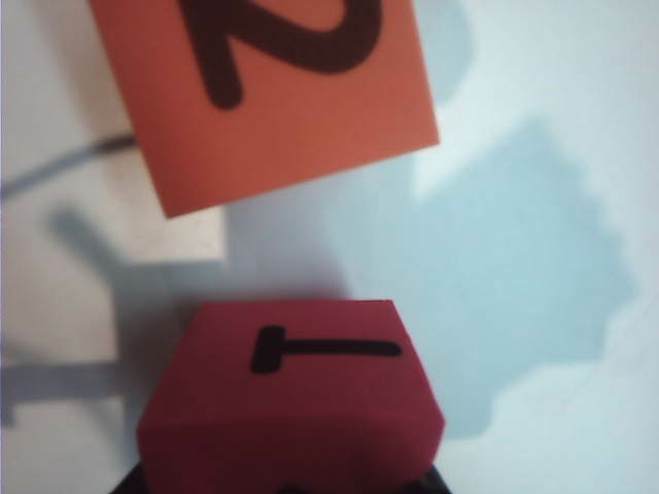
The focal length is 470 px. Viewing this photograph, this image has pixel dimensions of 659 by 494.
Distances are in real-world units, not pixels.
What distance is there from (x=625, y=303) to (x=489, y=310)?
1.87 inches

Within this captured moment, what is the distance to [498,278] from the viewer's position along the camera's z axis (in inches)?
5.88

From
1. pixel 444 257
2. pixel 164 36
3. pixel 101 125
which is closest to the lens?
pixel 164 36

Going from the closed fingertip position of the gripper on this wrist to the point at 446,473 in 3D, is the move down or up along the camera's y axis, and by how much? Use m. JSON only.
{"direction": "down", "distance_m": 0.042}

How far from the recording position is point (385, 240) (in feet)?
0.466

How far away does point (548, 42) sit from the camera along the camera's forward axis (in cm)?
13.6

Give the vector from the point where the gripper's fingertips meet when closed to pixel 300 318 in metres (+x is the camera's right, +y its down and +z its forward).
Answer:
(0.000, -0.019, 0.021)

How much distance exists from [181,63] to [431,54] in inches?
3.11

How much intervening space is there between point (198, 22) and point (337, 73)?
0.024m

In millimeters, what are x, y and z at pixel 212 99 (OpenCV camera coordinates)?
(-21, -25, 80)

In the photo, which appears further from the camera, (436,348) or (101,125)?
(436,348)

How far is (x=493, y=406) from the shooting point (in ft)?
0.522

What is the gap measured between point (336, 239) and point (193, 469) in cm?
7.6

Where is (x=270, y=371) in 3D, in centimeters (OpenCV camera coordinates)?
(-1.3, 2.5, 9.3)

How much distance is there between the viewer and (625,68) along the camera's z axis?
0.460 feet

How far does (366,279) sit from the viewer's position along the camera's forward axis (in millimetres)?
144

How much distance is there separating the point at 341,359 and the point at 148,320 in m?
0.069

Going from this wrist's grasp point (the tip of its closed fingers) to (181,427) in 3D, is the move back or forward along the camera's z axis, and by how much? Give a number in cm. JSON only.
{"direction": "back", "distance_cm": 1.9}

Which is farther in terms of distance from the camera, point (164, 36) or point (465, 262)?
point (465, 262)

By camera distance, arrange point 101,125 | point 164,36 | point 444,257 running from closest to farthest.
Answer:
point 164,36 → point 101,125 → point 444,257

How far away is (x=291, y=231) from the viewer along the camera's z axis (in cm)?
13.8

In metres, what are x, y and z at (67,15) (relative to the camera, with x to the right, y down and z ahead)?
(-0.068, -0.058, 0.119)

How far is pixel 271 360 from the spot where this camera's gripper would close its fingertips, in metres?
0.014

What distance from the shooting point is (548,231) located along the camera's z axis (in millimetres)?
148

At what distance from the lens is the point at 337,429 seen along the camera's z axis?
0.081 m

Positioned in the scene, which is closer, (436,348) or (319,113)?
(319,113)

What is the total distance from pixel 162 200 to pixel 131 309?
2.61 inches
